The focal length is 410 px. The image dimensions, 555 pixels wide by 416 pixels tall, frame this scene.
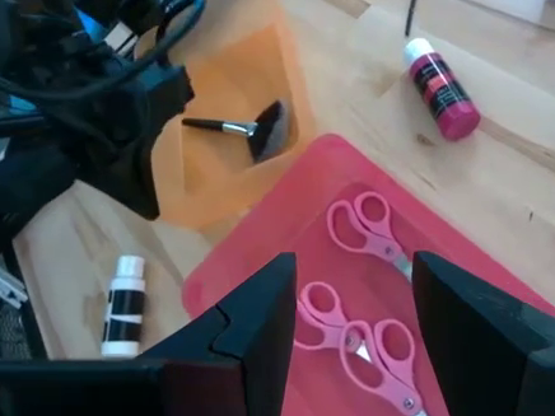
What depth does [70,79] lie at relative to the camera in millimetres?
297

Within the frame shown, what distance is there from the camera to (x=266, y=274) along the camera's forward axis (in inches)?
3.55

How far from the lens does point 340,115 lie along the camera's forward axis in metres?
0.414

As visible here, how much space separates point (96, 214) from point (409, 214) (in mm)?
401

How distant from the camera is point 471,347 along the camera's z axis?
0.072m

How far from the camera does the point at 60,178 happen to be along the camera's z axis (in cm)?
28.9

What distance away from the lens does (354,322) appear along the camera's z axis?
31.7 cm

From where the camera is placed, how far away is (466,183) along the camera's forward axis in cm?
32.5

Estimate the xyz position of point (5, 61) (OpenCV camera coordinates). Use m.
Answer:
(-0.140, -0.076, 0.230)

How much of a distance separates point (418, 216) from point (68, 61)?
0.281 metres

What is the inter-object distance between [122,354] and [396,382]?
26.3cm

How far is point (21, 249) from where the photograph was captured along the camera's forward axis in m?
0.607

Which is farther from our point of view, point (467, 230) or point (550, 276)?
point (467, 230)

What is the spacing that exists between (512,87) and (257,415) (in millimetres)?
361

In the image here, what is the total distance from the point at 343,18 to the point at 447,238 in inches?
11.19

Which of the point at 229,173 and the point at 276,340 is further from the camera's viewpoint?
the point at 229,173

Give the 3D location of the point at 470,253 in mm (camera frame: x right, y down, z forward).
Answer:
(148, 35, 304)

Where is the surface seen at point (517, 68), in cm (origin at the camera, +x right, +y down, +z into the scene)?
(20.8, -12.1, 33.5)

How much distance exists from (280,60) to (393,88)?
0.503 feet

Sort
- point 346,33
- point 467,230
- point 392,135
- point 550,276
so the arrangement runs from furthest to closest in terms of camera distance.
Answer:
point 346,33 > point 392,135 > point 467,230 > point 550,276

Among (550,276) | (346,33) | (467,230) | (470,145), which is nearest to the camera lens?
(550,276)

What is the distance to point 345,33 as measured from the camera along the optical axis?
44.9 centimetres

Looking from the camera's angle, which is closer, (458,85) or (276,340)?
(276,340)
